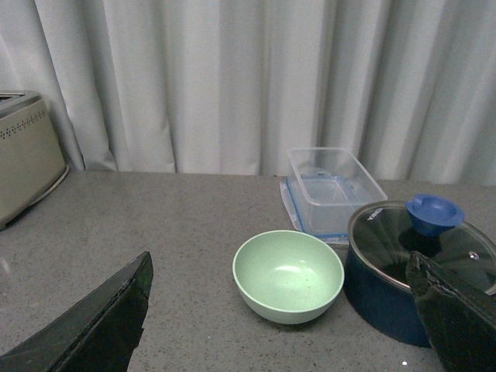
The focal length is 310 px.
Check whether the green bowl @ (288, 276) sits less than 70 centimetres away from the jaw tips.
yes
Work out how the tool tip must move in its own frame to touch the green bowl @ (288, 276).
4.9 centimetres right / 25.7 centimetres down / 24.3 centimetres forward
